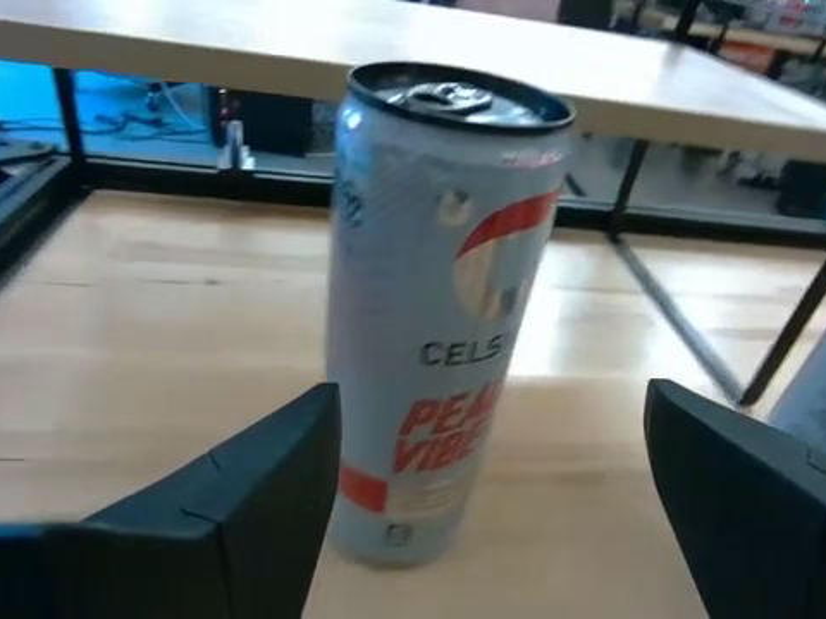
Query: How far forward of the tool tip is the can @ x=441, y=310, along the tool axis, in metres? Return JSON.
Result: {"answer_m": 0.027}
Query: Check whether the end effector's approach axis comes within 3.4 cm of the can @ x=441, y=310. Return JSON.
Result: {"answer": true}
